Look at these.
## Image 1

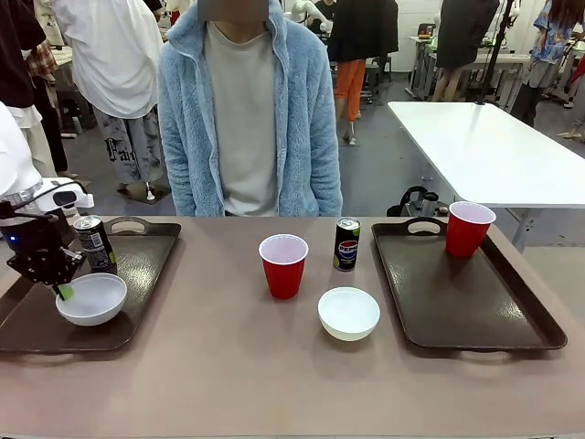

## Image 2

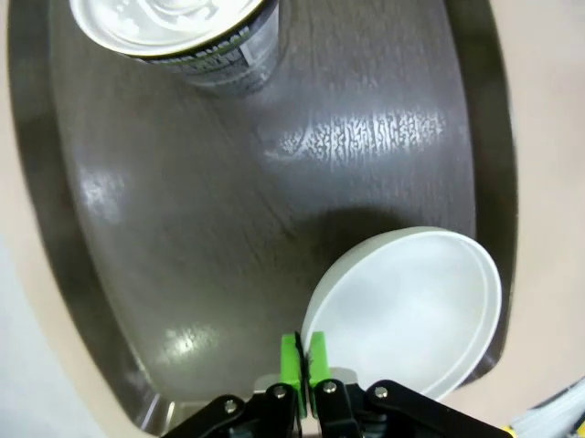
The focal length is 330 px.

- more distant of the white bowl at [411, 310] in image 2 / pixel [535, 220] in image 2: pixel [535, 220] in image 2
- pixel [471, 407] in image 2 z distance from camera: 28.8 cm
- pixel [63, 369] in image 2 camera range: 19.7 cm
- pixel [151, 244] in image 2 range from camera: 18.0 cm
